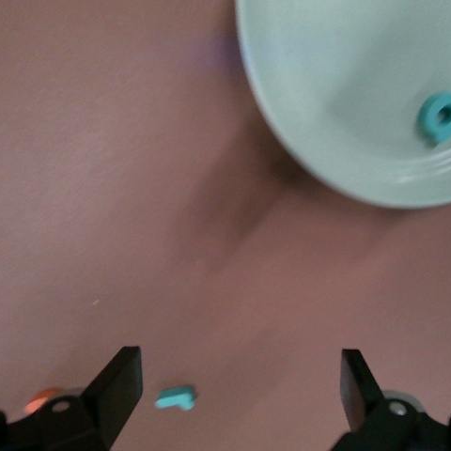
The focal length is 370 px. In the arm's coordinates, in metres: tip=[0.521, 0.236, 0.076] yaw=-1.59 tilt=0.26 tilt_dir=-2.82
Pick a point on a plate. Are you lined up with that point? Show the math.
Plate: pixel (344, 72)
Where the gripper would land: (239, 272)
Gap right in the image ≈ 0.061 m
Gap up in the image ≈ 0.122 m
Image right, in the arm's axes = (cos(yaw), sin(yaw)) = (cos(-1.59), sin(-1.59)) = (-0.019, -1.000)
Image up, in the arm's axes = (-sin(yaw), cos(yaw)) = (1.000, -0.019)
Move = gap right × image right + gap up × image up = 0.061 × (-0.019, -1.000) + 0.122 × (1.000, -0.019) = (0.121, -0.063) m
Target = tip + move = (0.521, 0.236) + (0.121, -0.063) = (0.642, 0.173) m
Distance to move = √(0.121² + (-0.063)²) = 0.136 m
Lined up (within 0.02 m)? 0.136 ≥ 0.02, so no
